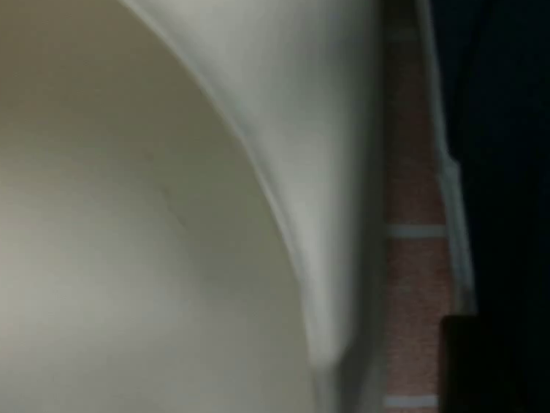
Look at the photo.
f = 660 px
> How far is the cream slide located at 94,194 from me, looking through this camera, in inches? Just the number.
4.9
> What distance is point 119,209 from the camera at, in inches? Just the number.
4.9
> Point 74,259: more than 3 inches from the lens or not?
yep
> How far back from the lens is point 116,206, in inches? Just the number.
4.9
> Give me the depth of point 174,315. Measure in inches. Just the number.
5.0
